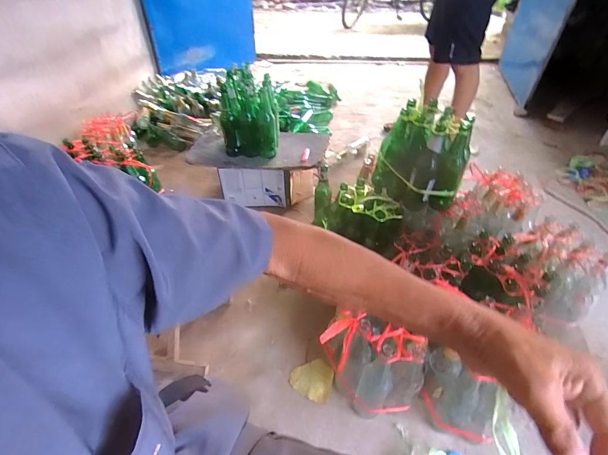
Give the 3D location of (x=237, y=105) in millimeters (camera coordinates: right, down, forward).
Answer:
(-232, -426, 1145)

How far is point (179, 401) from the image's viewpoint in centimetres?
44.6

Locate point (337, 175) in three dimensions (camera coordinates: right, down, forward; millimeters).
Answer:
(158, -250, 1566)

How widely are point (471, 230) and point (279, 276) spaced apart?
90.1 centimetres

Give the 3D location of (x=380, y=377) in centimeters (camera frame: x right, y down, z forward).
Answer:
(16.0, 31.4, 68.5)

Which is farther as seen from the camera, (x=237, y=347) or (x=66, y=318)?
(x=237, y=347)

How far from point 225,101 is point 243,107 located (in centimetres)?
8.8

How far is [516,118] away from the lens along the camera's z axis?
1.978m

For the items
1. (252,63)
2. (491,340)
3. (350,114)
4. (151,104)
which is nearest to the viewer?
(491,340)

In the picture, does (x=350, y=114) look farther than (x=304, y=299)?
Yes

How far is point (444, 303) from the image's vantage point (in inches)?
11.91

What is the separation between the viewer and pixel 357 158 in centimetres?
165.1

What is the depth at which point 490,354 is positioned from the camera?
0.271 m

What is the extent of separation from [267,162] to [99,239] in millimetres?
1020

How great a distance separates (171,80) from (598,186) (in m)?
2.152

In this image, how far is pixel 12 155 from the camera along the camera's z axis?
196 millimetres

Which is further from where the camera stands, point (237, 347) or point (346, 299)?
point (237, 347)

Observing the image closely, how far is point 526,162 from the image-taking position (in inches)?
68.50

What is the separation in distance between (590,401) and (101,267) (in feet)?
1.221

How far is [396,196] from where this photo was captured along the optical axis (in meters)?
1.009

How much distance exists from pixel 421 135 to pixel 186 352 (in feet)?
2.987

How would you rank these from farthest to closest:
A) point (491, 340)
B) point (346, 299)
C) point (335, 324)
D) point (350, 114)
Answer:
1. point (350, 114)
2. point (335, 324)
3. point (346, 299)
4. point (491, 340)

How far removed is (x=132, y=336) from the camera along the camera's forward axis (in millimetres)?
288
